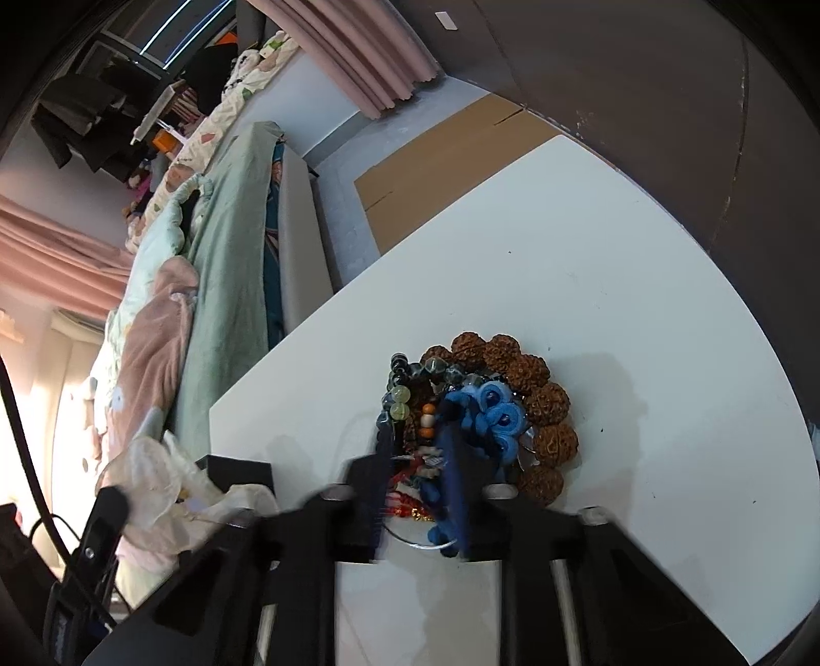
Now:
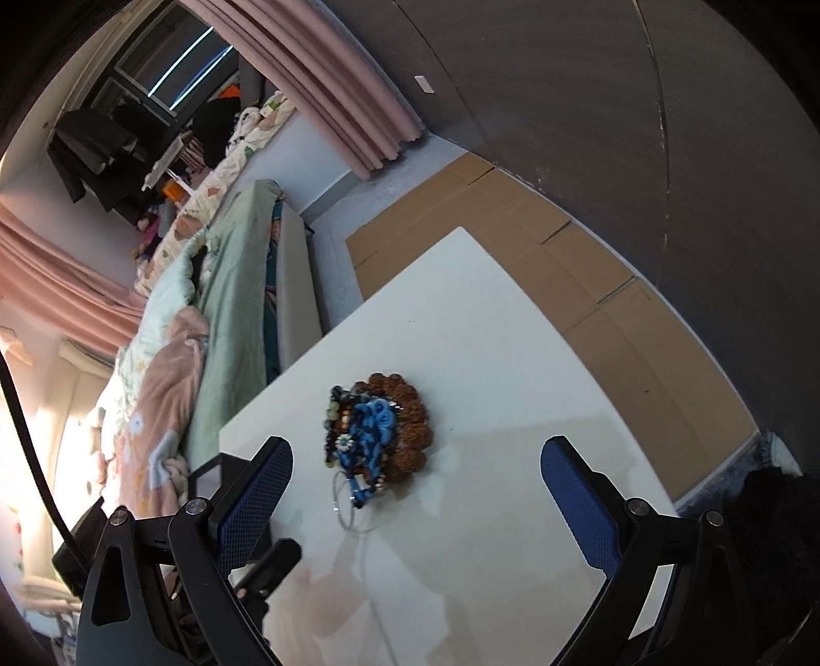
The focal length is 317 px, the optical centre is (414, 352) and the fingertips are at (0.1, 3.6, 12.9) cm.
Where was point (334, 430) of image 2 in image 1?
[404, 437]
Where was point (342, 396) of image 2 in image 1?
[413, 375]
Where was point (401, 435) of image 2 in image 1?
[535, 448]
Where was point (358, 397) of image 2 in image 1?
[442, 375]
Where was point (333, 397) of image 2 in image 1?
[397, 377]
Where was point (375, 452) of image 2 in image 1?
[495, 481]
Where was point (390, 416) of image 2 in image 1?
[516, 415]
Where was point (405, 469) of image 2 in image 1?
[543, 510]
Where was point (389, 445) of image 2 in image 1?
[517, 468]
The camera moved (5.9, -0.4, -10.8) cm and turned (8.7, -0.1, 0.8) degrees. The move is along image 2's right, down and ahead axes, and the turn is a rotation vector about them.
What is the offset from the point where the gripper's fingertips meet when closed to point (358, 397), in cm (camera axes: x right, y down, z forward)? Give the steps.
Same point in image 1: (442, 375)
Lens distortion: small
Without the rotation = (442, 375) rotated by (-8.7, 0.1, -0.8) degrees = (444, 424)
Disparity in x = 444 - 358 = 86 px
Pixels from centre = 444 - 414 = 30 px
Depth = (focal length * move right - pixels from centre * move ahead) / disparity = (317 * 5.9 - 30 * (-10.8)) / 86 = (1870.3 - (-324)) / 86 = 2194.3 / 86 = 25.5 cm
Right of the camera = (x - centre x) * depth / focal length = (358 - 414) * 25.5 / 317 = -4.5 cm
Down from the camera = (y - centre y) * depth / focal length = (397 - 352) * 25.5 / 317 = 3.6 cm
Offset = (right, down, depth) - fingertips = (-4.5, 3.6, 25.5) - (0.1, 3.6, 12.9) = (-4.6, 0.0, 12.6) cm
Between the fingers? no
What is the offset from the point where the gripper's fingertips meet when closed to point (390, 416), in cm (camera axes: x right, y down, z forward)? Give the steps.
Same point in image 1: (516, 415)
Lens distortion: small
Without the rotation = (516, 415) rotated by (-8.7, 0.1, -0.8) degrees = (522, 466)
Disparity in x = 522 - 390 = 132 px
Pixels from centre = 522 - 414 = 108 px
Depth = (focal length * move right - pixels from centre * move ahead) / disparity = (317 * 5.9 - 108 * (-10.8)) / 132 = (1870.3 - (-1166.4)) / 132 = 3036.7 / 132 = 23.0 cm
Right of the camera = (x - centre x) * depth / focal length = (390 - 414) * 23.0 / 317 = -1.7 cm
Down from the camera = (y - centre y) * depth / focal length = (416 - 352) * 23.0 / 317 = 4.6 cm
Offset = (right, down, depth) - fingertips = (-1.7, 4.6, 23.0) - (0.1, 3.6, 12.9) = (-1.8, 1.0, 10.1) cm
Between the fingers? no
